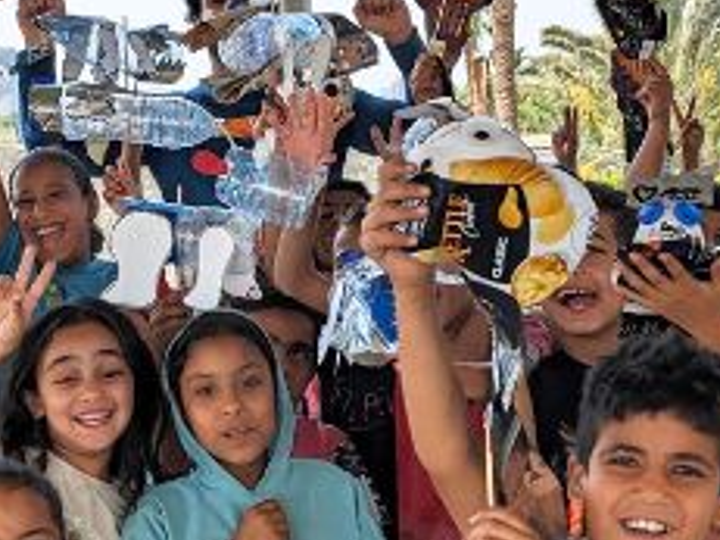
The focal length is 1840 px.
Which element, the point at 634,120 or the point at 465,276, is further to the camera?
the point at 634,120

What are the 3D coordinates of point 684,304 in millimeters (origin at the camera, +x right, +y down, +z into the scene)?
(338, 36, 1949)

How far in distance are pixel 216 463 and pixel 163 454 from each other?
0.36 ft

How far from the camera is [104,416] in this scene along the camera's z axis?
1.96 m

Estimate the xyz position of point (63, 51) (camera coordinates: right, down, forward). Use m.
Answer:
(-0.41, -0.30, 2.57)

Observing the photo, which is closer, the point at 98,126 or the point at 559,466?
the point at 559,466

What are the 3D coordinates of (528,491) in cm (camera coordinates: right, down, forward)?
(16, 21, 176)

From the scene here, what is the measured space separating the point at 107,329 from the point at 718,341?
0.65m

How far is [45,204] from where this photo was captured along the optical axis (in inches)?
97.1

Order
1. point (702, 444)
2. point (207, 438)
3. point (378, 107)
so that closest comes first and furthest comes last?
point (702, 444) < point (207, 438) < point (378, 107)

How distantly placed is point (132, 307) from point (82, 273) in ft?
0.94

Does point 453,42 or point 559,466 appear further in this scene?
point 453,42

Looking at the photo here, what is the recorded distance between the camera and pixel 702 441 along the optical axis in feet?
5.37

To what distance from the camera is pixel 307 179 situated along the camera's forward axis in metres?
2.28

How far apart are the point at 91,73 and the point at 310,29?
0.37 metres

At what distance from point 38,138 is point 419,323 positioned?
1088mm

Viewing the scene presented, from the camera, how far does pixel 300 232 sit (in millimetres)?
2353

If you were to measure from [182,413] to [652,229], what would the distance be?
1.80ft

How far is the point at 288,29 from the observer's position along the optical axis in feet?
7.83

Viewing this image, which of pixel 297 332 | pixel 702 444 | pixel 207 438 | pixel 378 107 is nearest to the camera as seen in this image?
pixel 702 444

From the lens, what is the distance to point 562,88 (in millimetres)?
9194

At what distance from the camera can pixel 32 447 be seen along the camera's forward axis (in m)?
2.02

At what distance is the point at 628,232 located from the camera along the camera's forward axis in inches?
83.8
